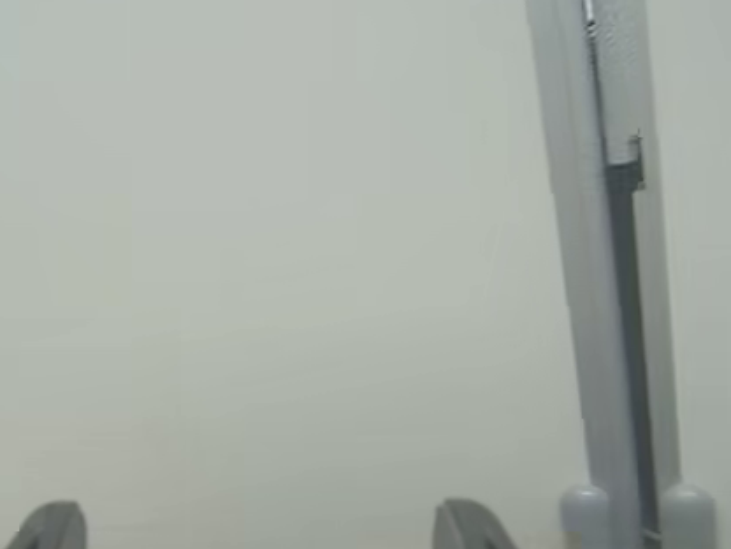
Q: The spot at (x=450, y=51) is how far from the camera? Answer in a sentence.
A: That's 686 millimetres.
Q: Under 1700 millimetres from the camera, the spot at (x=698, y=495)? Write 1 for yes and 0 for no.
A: 1
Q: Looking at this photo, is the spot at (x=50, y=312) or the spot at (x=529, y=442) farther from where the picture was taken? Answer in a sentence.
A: That's the spot at (x=50, y=312).
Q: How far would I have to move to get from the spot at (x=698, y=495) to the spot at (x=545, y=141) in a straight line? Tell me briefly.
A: Around 296 millimetres.
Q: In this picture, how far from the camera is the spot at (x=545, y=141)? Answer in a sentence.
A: The spot at (x=545, y=141) sits about 678 millimetres away.
